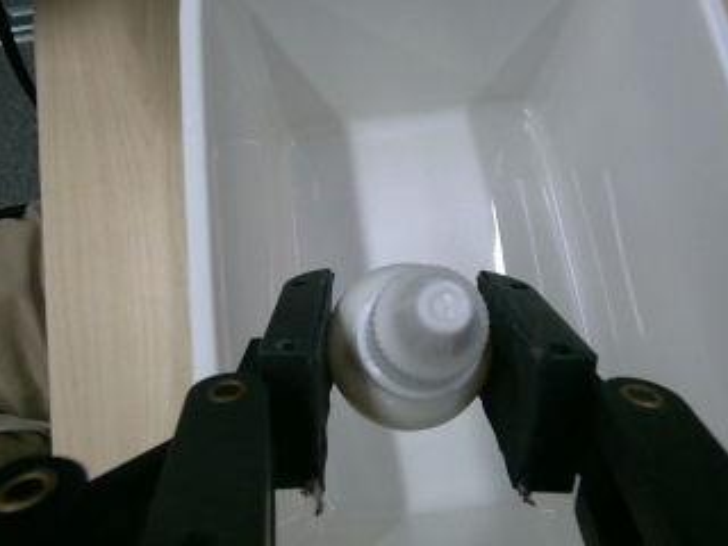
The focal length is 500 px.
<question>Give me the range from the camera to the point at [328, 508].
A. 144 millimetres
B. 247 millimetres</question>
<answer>B</answer>
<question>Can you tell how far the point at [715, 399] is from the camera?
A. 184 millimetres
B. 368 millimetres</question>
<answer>A</answer>
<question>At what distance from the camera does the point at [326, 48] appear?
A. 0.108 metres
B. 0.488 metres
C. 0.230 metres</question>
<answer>C</answer>
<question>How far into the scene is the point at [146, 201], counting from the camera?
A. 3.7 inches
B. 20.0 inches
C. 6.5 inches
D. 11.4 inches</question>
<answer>D</answer>
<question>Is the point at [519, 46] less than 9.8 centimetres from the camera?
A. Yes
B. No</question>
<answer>B</answer>
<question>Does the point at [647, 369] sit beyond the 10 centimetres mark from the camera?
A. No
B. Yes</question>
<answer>B</answer>
